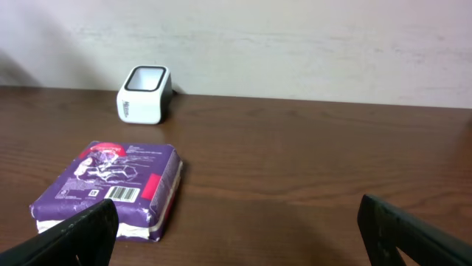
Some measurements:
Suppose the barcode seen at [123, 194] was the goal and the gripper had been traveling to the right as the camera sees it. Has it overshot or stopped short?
overshot

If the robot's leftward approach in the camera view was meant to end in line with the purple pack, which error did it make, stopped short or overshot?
stopped short

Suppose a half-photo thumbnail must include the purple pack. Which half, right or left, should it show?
left

